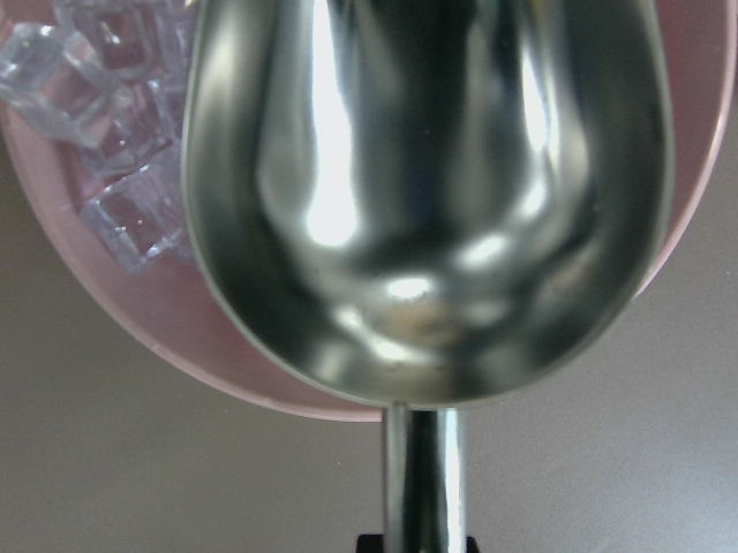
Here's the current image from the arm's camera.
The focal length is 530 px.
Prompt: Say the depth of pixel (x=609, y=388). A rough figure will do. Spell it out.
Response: twenty-eight centimetres

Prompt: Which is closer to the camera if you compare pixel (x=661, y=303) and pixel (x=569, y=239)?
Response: pixel (x=569, y=239)

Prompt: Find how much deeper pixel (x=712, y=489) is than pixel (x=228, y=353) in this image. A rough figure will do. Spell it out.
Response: thirteen centimetres

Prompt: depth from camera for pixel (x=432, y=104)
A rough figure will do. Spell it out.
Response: twelve centimetres

